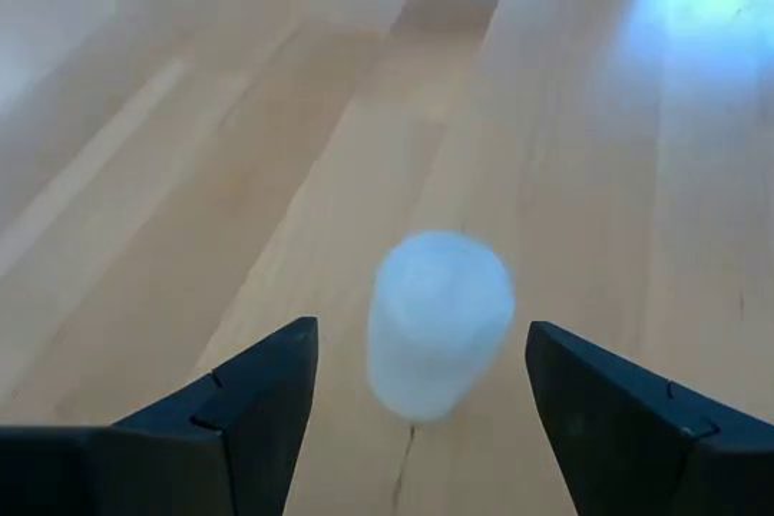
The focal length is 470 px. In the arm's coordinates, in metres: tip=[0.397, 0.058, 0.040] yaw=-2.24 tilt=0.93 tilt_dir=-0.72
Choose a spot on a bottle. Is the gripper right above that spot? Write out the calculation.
Bottle: at (439, 323)
Spot straight below the gripper: (425, 342)
Error right in the image ≈ 0.002 m
Error up in the image ≈ 0.002 m
Image right, in the arm's axes = (cos(yaw), sin(yaw)) = (cos(-2.24), sin(-2.24)) = (-0.620, -0.784)
Image up, in the arm's axes = (-sin(yaw), cos(yaw)) = (0.784, -0.620)
Move = error right × image right + error up × image up = 0.002 × (-0.620, -0.784) + 0.002 × (0.784, -0.620) = (0.000, -0.003) m
Target = tip + move = (0.397, 0.058) + (0.000, -0.003) = (0.397, 0.055) m
Distance to move = √(0.000² + (-0.003)²) = 0.003 m
Lined up (within 0.02 m)? 0.003 < 0.02, so yes
